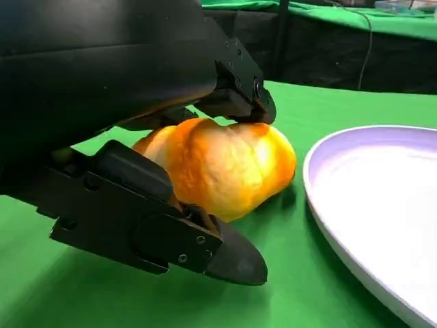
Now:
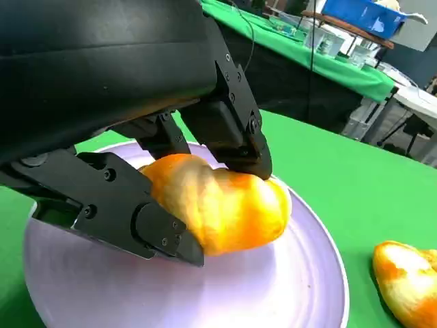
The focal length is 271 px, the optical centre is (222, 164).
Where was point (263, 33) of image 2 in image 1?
[380, 20]
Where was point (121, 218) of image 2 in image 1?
on the gripper
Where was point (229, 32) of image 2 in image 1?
[340, 30]
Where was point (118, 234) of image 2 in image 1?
on the gripper
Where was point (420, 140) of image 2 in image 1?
out of view
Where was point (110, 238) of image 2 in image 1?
on the gripper
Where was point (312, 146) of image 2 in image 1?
out of view
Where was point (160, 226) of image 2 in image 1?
on the gripper
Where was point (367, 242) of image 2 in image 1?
out of view
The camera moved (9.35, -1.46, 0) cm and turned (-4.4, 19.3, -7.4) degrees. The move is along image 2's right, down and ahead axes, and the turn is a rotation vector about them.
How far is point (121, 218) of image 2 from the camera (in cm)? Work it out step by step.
Same point in image 1: it moves with the camera, so can't triangulate
Depth by eye ≈ 9.0 cm
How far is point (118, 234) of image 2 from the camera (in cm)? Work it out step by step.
Same point in image 1: it moves with the camera, so can't triangulate
Depth by eye ≈ 8.8 cm
